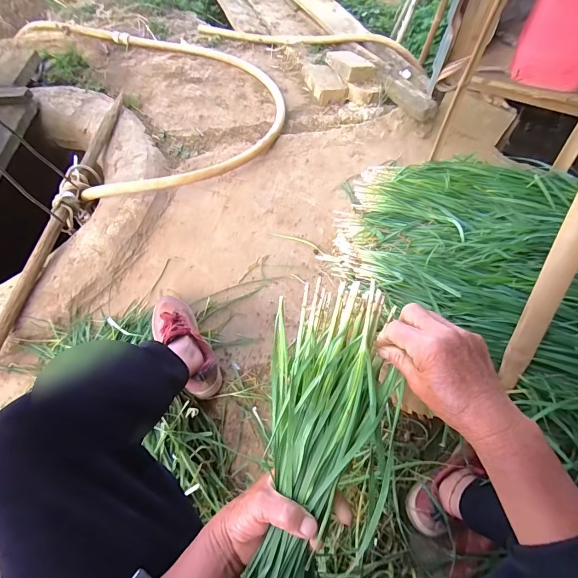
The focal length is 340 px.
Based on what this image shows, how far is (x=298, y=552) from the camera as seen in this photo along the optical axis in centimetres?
33.0

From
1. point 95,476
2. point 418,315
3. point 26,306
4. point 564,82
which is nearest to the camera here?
point 418,315

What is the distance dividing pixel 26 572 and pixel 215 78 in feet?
5.36

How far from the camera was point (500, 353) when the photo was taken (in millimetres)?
480

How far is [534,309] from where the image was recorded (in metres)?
0.43

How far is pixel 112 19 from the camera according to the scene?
71.90 inches

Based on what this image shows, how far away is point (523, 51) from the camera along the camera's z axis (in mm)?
1027

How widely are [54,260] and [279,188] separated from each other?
2.241ft

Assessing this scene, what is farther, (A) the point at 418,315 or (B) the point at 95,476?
(B) the point at 95,476

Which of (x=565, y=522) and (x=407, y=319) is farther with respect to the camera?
(x=407, y=319)

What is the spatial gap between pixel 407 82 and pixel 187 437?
140.1 cm

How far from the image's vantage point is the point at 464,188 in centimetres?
72.6

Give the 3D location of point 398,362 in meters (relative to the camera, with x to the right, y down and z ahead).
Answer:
(0.108, 0.073, 0.338)

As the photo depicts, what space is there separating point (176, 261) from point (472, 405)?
85.6 centimetres

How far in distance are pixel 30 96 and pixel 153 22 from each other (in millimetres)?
941

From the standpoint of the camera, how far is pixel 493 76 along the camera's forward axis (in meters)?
1.10

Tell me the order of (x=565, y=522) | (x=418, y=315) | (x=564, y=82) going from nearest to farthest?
(x=565, y=522) < (x=418, y=315) < (x=564, y=82)

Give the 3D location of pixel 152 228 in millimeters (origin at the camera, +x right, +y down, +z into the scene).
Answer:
(-409, -179, 1026)

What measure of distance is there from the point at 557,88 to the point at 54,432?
148.1cm

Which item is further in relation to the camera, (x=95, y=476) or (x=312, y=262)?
(x=312, y=262)

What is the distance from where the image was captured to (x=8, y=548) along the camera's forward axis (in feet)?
1.10

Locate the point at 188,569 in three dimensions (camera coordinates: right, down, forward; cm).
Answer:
(-9.6, 27.0, 33.1)

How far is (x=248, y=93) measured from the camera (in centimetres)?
139.7
